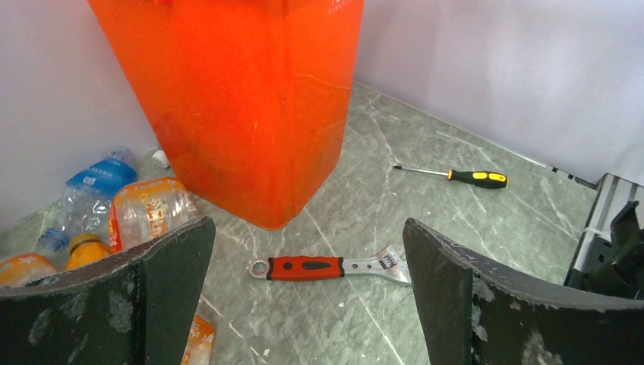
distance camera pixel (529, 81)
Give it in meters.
0.629 m.

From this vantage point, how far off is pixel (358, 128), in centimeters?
71.5 cm.

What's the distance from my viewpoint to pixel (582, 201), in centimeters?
58.2 cm.

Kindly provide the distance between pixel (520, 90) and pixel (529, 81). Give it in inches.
0.9 in.

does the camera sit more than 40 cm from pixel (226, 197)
Yes.

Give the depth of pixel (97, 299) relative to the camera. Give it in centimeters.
7.2 cm.

